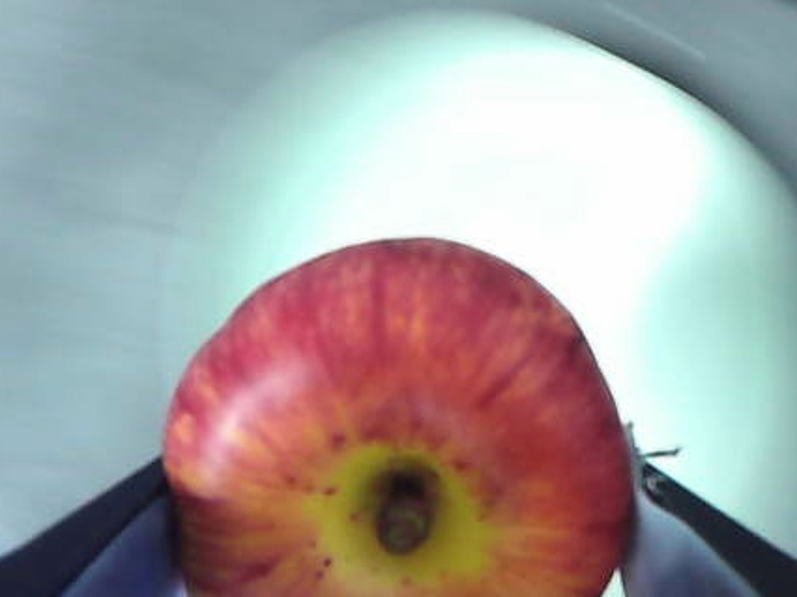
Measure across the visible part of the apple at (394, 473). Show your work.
Actual span ≈ 6.4 cm
Opposite edges: (174, 505), (628, 440)
Span in pixels = √((628 − 174)² + (505 − 440)²) = 459 px
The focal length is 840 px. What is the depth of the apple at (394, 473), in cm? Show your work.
Distance = focal length × actual span ÷ span in pixels = 840 × 6.4 ÷ 459 = 11.7 cm
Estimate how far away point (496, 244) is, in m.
0.29
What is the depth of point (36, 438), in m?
0.36
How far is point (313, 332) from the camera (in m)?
0.11
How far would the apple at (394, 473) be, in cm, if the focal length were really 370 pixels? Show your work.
Distance = focal length × actual span ÷ span in pixels = 370 × 6.4 ÷ 459 = 5.2 cm
